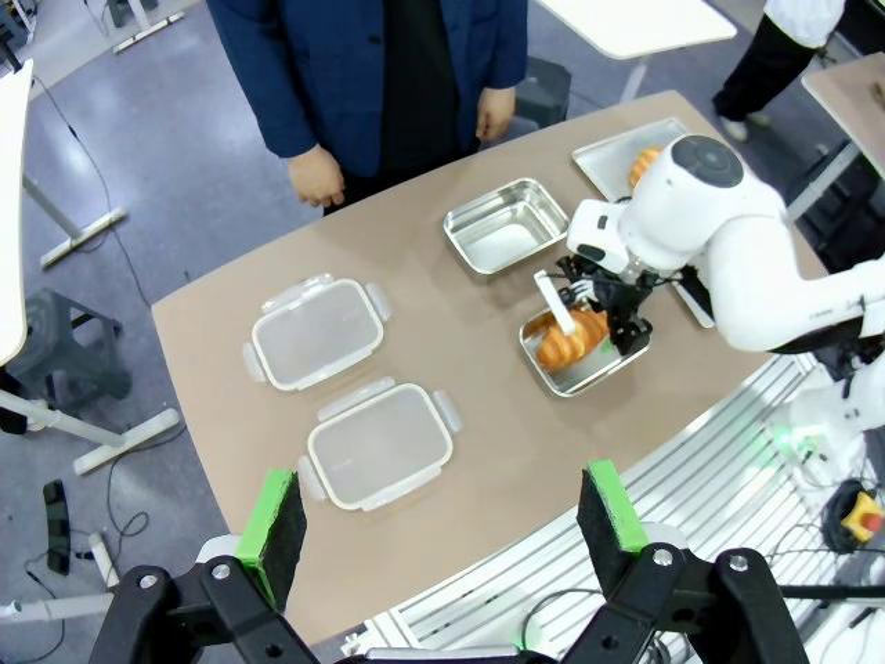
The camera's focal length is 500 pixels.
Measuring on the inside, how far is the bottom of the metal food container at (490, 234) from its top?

5.3 centimetres.

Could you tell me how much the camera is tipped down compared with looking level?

68 deg.

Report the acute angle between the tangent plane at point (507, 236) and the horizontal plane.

3 deg.

